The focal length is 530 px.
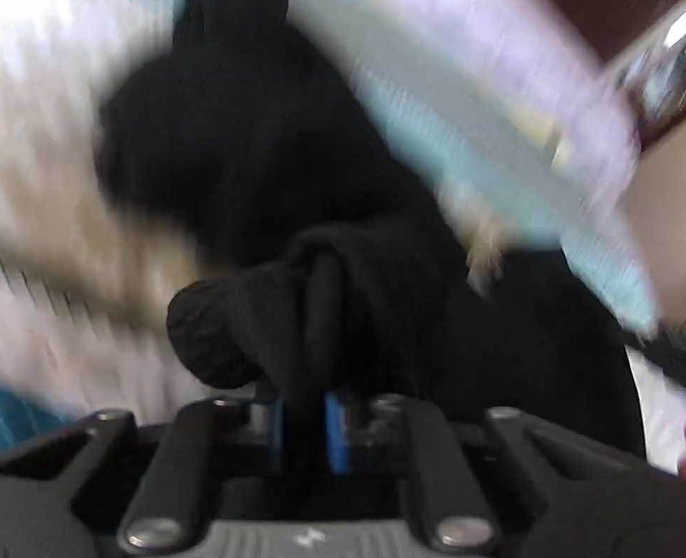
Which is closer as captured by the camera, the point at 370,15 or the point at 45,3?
the point at 45,3

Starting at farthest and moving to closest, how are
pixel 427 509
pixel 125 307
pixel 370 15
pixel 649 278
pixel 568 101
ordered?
pixel 649 278, pixel 568 101, pixel 370 15, pixel 125 307, pixel 427 509

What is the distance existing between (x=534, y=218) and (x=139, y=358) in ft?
1.89

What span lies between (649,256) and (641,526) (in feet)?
6.99

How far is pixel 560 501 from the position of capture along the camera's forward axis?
0.07m

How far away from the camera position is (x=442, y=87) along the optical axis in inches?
27.59

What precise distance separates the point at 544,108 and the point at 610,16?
178.3cm

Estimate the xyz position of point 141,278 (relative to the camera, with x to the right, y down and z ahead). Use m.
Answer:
(-0.090, 0.000, 0.225)

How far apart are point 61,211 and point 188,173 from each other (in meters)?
0.06

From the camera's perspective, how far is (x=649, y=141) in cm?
206.5

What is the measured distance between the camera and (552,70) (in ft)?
3.34

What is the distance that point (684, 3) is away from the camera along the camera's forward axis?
83.16 inches

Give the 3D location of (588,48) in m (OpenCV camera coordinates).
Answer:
(1.299, -1.175, 2.342)

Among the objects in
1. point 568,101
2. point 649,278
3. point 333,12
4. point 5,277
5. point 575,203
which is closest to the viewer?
point 5,277

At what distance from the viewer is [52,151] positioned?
22.3cm

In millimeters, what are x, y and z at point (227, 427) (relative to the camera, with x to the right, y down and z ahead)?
(-22, 29, 99)

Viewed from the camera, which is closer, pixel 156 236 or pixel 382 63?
pixel 156 236

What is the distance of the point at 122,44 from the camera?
0.30 m

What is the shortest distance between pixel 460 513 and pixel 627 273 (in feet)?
2.90

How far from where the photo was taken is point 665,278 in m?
1.73

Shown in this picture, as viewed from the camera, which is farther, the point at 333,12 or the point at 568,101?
the point at 568,101

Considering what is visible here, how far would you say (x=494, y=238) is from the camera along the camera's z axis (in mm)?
539

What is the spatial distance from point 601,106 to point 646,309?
560 mm
